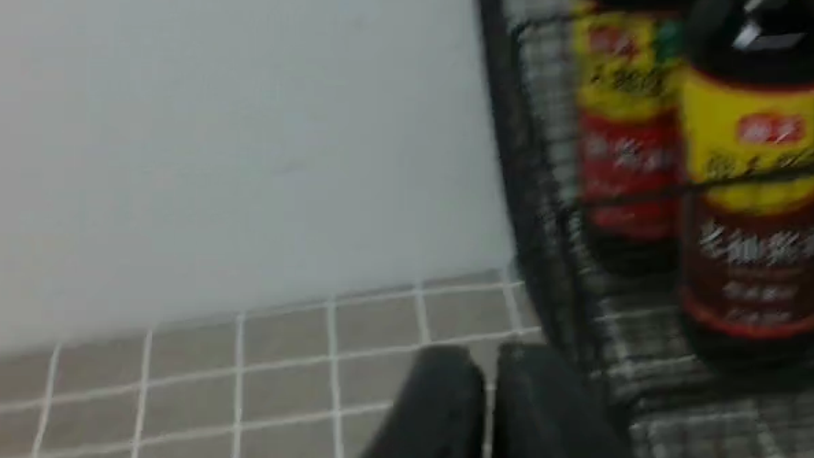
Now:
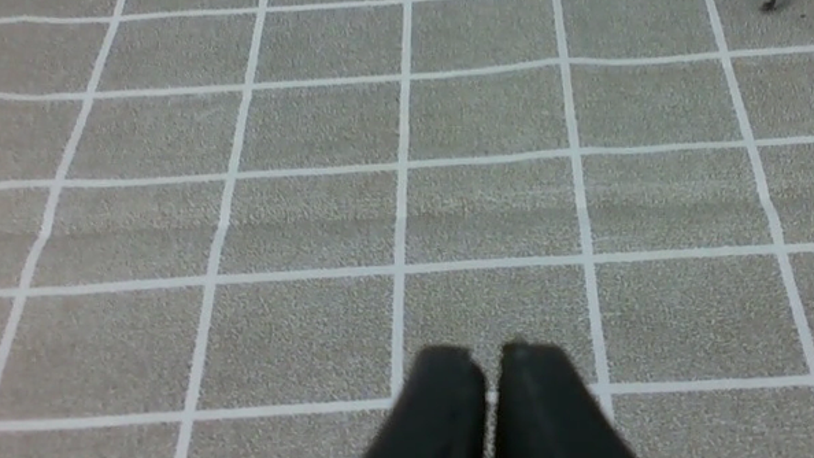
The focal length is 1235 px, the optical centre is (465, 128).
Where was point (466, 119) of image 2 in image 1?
out of view
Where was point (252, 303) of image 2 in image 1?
out of view
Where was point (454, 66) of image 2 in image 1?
out of view
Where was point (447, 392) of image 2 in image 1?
on the gripper
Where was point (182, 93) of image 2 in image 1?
out of view
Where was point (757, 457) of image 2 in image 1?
out of view
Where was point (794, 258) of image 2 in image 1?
out of view
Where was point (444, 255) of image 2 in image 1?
out of view
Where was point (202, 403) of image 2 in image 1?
out of view
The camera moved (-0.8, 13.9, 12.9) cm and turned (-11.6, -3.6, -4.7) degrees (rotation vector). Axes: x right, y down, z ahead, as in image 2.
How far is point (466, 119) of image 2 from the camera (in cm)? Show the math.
In image 1: out of view, so can't triangulate
Estimated depth ≈ 37.6 cm
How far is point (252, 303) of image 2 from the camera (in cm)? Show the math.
In image 1: out of view, so can't triangulate
Estimated depth ≈ 32.8 cm
